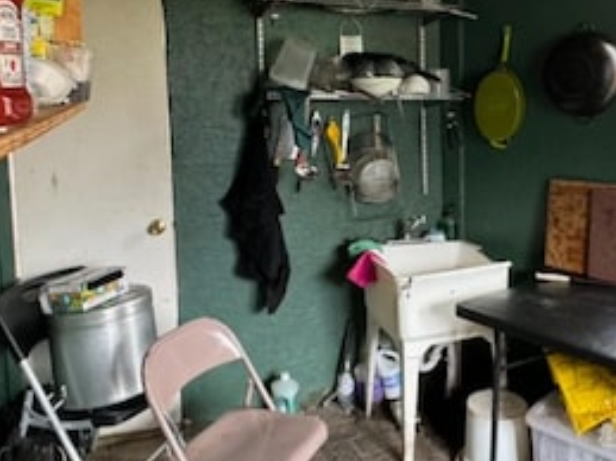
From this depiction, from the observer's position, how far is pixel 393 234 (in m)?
2.88

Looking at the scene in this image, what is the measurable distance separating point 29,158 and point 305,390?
5.08 ft

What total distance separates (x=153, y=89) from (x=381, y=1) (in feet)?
3.29

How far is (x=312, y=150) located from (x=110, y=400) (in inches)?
46.6

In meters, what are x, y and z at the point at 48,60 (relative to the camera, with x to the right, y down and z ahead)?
(-0.49, -0.34, 1.17)

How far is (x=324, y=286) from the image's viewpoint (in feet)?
9.25

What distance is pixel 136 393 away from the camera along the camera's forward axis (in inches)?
88.0

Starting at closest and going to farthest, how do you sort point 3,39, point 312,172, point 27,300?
point 3,39 < point 27,300 < point 312,172

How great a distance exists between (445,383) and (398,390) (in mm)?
232

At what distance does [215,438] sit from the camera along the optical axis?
203 centimetres

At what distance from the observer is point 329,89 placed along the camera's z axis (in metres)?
2.41

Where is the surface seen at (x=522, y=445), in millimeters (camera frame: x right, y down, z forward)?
(816, 772, 2214)

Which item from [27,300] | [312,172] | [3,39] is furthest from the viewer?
[312,172]

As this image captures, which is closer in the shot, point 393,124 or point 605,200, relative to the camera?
point 605,200

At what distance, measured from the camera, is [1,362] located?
2318 millimetres

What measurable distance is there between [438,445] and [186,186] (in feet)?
4.90

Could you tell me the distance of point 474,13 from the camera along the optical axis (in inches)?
102

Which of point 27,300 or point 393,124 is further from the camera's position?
point 393,124

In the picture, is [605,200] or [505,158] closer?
[605,200]

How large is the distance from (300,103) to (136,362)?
1.13m

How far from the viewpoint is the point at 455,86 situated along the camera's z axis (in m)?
2.77

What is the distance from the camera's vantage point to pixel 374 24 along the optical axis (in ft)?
8.53

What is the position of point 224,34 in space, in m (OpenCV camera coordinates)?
(-0.33, -0.83, 2.38)
